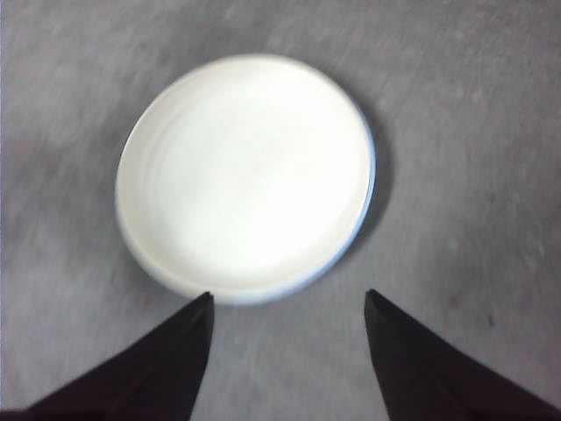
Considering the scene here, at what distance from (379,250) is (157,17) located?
13.39 inches

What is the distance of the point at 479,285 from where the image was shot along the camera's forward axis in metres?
0.263

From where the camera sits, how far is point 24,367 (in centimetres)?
35.0

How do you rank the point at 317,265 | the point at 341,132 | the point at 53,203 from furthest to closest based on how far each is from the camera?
the point at 53,203, the point at 341,132, the point at 317,265

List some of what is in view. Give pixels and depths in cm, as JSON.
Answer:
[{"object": "white plate", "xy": [246, 175], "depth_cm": 33.4}, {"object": "thin blue crescent", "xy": [371, 184], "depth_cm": 27.7}]

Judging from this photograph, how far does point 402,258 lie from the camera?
0.283 m

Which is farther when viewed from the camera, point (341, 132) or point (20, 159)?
point (20, 159)

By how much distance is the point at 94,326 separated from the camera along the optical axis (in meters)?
0.341

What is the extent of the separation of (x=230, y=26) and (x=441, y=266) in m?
0.298

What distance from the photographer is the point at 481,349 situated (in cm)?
25.3

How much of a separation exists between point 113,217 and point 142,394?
324 millimetres

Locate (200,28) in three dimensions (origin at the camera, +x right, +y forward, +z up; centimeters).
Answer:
(-8.9, 40.4, 18.4)

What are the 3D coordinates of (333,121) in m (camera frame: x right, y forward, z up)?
(0.036, 0.306, 0.068)

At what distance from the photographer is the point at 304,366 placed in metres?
0.282

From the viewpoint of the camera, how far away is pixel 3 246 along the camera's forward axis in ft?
1.301

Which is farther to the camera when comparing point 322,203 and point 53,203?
point 53,203

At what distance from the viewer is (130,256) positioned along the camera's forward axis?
13.89 inches

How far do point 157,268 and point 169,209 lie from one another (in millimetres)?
61
